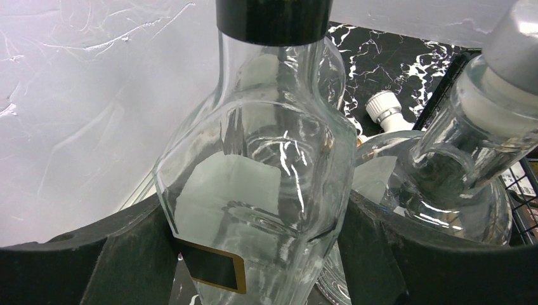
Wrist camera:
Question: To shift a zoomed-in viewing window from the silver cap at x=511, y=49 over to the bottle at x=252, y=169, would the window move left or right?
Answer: left

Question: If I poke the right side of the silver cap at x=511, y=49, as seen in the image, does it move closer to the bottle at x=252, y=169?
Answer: yes

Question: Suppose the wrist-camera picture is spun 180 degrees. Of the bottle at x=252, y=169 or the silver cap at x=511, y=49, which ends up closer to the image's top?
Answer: the bottle

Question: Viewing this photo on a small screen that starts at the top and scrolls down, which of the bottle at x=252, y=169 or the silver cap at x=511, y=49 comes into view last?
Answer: the bottle

